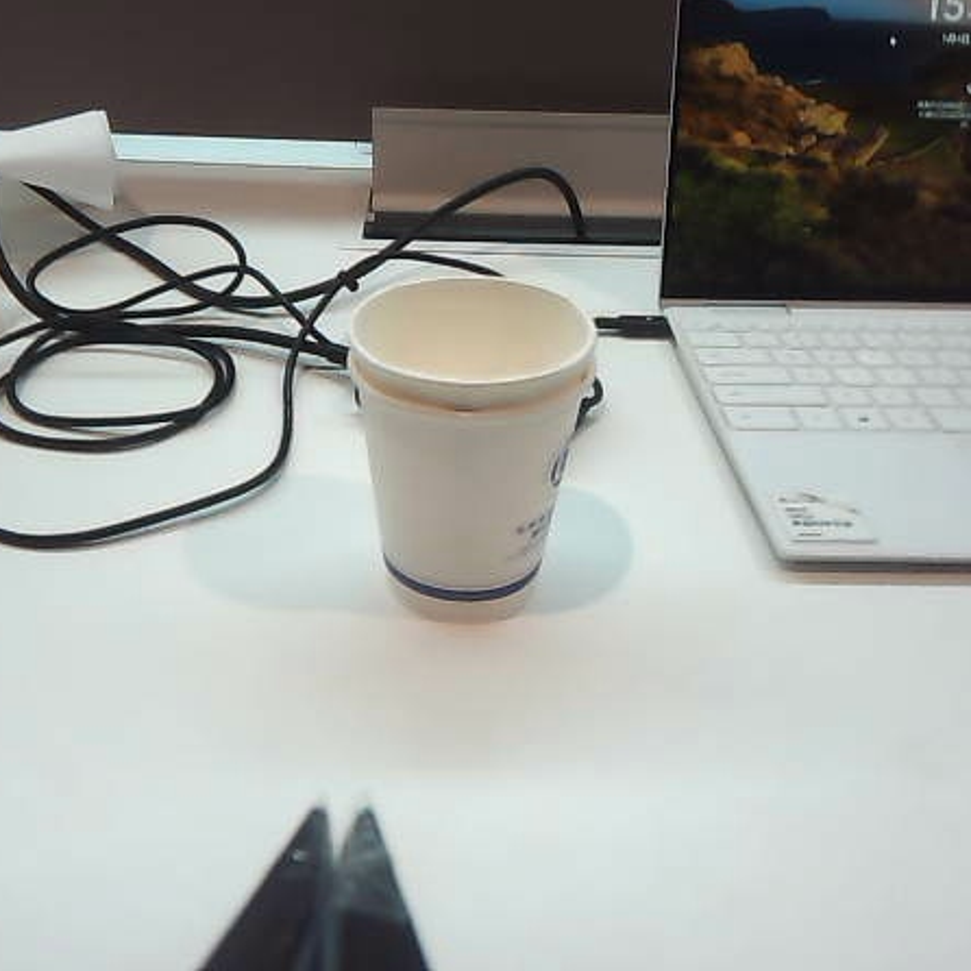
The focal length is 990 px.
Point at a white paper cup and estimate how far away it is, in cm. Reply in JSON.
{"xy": [480, 486], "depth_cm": 28.6}
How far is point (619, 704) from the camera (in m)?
0.29
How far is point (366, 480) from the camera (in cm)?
39.0
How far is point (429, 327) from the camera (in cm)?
31.6
